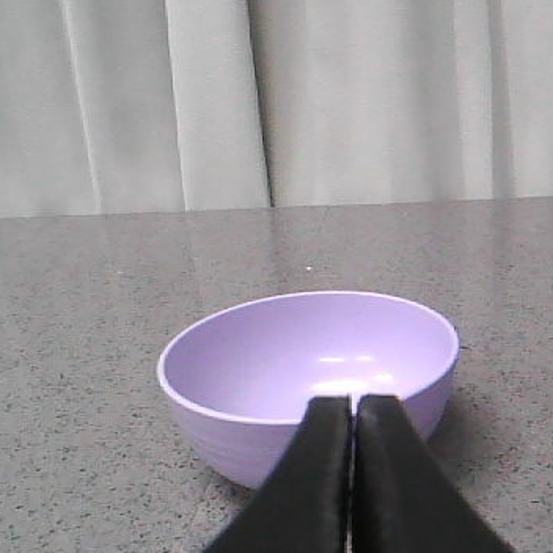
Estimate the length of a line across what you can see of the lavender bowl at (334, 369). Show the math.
Physical size ≈ 12.5 cm
Edges: (174, 417), (455, 334)
Apparent size = √((455 - 174)² + (417 - 334)²) = 293 px
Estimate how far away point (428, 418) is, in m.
0.31
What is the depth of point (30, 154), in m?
0.83
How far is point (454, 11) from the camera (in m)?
0.77
